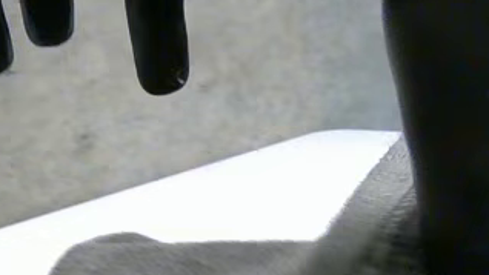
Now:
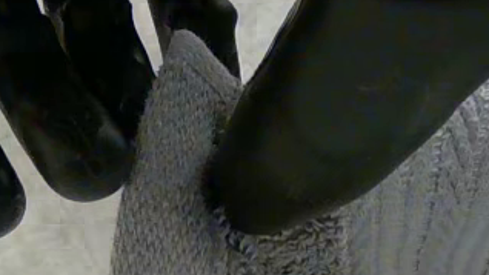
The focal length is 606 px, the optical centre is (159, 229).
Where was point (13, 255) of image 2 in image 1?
out of view
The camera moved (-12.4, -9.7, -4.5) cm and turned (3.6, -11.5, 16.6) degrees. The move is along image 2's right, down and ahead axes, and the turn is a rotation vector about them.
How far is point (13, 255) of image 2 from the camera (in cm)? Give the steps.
In image 1: out of view, so can't triangulate
Depth by eye ≈ 63.9 cm
